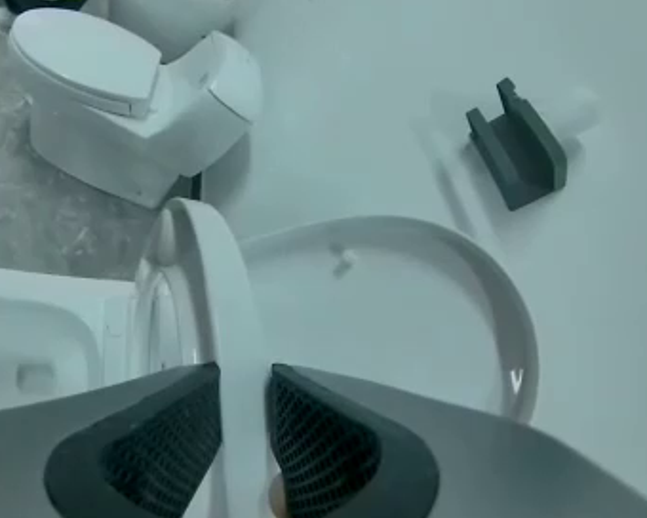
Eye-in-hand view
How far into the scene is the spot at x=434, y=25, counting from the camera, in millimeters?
559 millimeters.

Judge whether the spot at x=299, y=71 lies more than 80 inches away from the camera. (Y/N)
N.

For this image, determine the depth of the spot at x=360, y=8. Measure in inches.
28.6 inches.

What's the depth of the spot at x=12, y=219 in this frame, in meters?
0.515 meters.

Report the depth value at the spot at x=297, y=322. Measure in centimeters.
36.7 centimeters.

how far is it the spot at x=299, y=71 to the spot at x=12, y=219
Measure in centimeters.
103.5 centimeters.

